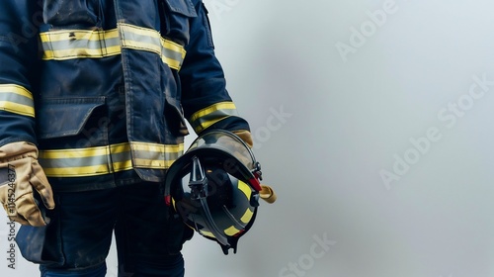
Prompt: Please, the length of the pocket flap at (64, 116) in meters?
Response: 0.19

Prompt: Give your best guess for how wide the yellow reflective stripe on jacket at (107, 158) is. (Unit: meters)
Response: 0.08

